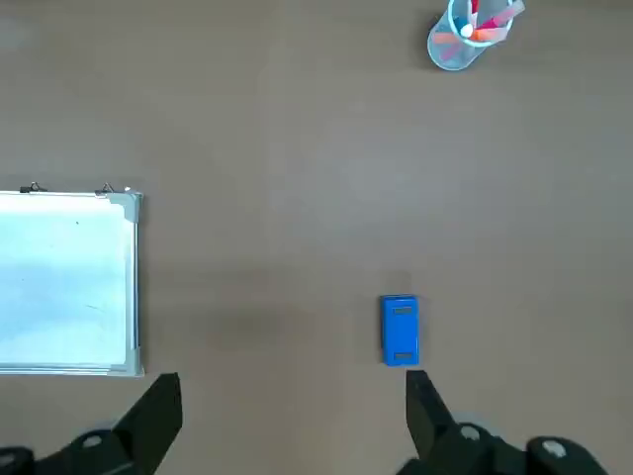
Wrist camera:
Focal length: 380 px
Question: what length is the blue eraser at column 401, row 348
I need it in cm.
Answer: 11.0

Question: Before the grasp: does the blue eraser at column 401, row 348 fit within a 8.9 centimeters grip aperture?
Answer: Yes.

